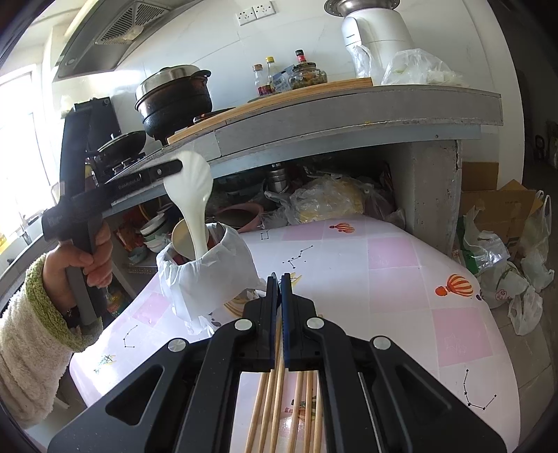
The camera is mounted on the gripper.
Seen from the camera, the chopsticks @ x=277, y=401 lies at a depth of 201 mm.
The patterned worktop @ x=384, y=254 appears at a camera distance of 379 mm.
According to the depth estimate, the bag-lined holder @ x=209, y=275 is 226 mm from the camera.
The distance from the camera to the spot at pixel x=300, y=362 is 66 mm.
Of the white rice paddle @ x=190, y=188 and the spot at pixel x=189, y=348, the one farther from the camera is the white rice paddle @ x=190, y=188.
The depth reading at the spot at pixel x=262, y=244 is 528 mm.
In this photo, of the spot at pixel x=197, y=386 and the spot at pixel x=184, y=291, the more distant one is the spot at pixel x=184, y=291.
